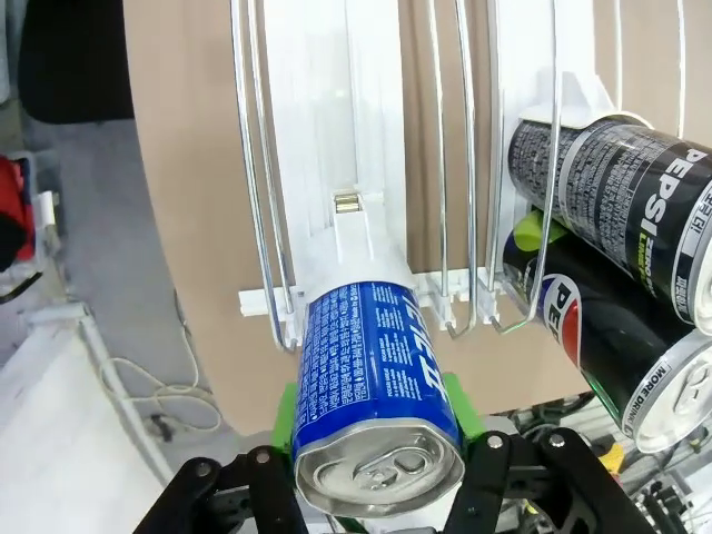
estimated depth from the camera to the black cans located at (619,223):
11.4 cm
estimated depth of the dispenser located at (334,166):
20.4 cm
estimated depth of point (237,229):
22.3 cm
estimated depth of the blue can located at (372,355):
11.9 cm
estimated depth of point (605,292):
14.1 cm
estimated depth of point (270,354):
26.6 cm
